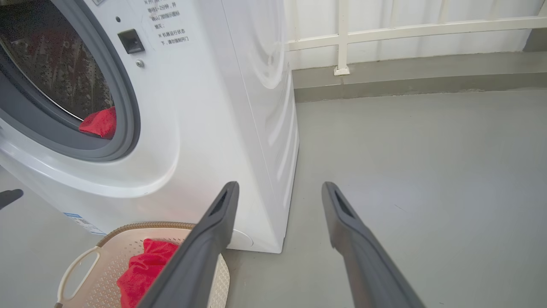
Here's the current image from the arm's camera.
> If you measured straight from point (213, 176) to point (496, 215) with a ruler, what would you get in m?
0.623 meters.
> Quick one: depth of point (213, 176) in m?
0.314 meters.
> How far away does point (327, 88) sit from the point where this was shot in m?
0.947 meters.
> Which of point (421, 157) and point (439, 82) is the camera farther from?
Point (439, 82).
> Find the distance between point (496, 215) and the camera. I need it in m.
0.455 meters.
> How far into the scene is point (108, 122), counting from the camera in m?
0.379 meters.
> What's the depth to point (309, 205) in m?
0.574 meters.
